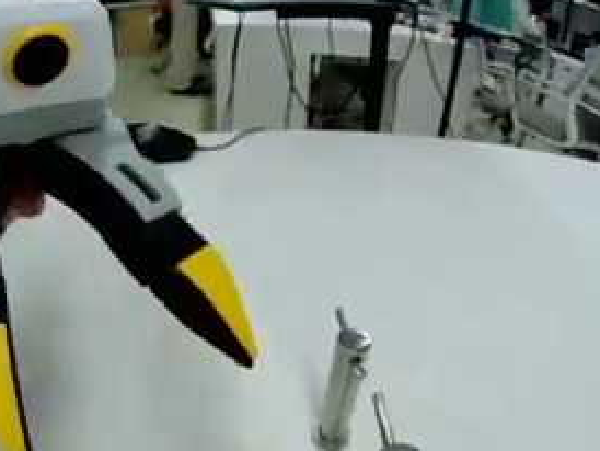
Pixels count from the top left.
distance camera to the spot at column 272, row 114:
1992 millimetres
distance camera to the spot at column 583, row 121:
3204 millimetres
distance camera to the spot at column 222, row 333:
169 millimetres
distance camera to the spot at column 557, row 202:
488 millimetres
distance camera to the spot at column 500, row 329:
280 millimetres
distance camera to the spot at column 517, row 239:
392 millimetres
